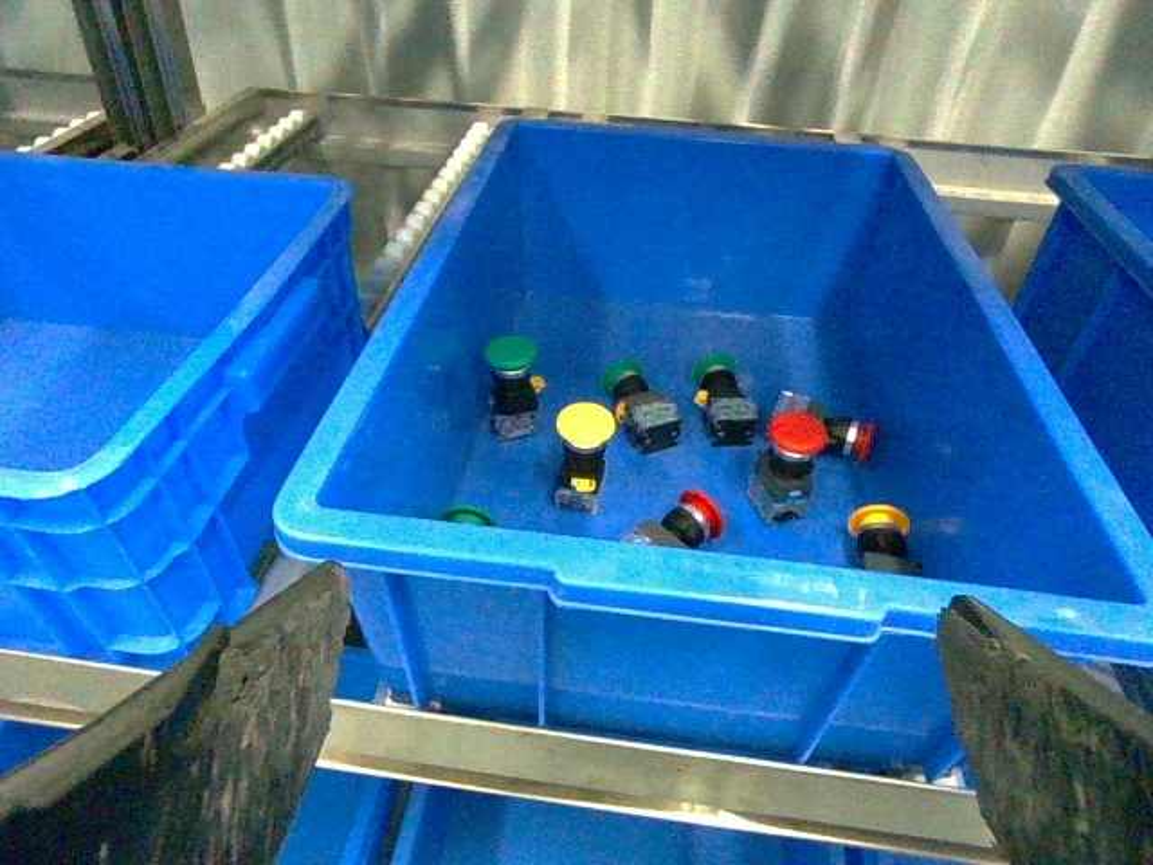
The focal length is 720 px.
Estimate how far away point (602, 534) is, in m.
0.491
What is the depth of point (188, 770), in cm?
6.6
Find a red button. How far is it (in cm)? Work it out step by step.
Pixel: (798, 433)
Edges: (768, 433), (826, 433)
Apparent size = 826 - 768 = 58 px
Real size ≈ 3.9 cm
Depth = focal length × real size / apparent size = 720 × 3.9 / 58 = 48.4 cm
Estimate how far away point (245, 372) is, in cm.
37.7
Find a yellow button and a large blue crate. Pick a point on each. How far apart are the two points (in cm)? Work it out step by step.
Yellow button: at (586, 424), depth ≈ 49.7 cm
Large blue crate: at (815, 262), depth ≈ 66.4 cm
Offset across the image ≈ 26.4 cm
Depth offset = 66.4 - 49.7 = 16.7 cm
Straight-line distance = √(offset across the image² + depth offset²) = √(26.4² + 16.7²) = 31.2 cm
